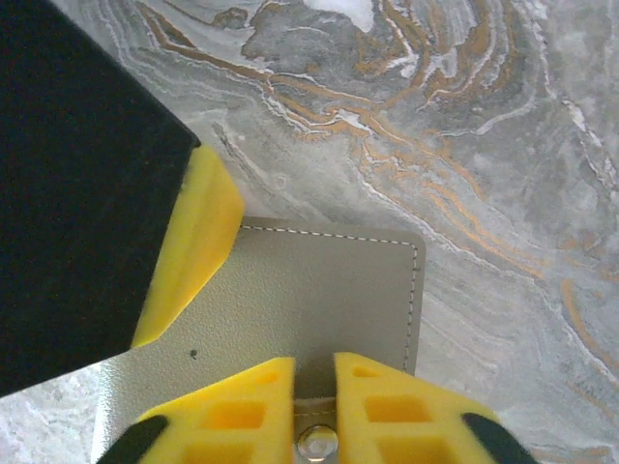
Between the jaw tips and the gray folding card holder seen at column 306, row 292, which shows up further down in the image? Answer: The jaw tips are further down in the image.
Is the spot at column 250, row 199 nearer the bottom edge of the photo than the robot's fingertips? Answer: No.
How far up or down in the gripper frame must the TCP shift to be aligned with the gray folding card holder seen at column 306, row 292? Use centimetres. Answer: 1.6 cm up relative to the gripper axis.
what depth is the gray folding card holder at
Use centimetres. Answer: Maybe 9.8 cm.
